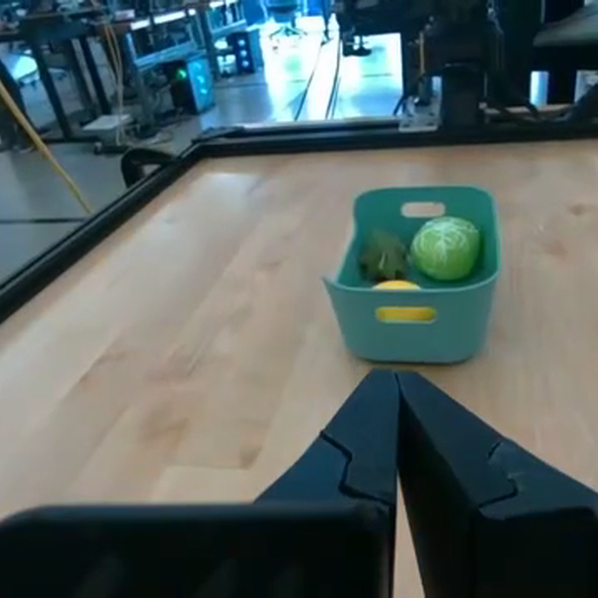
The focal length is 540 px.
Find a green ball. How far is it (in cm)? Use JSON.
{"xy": [447, 243], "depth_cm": 38.3}
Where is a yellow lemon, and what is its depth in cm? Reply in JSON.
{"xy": [391, 314], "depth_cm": 30.5}
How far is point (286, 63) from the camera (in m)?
5.21
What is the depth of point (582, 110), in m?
0.66
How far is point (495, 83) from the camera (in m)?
0.68
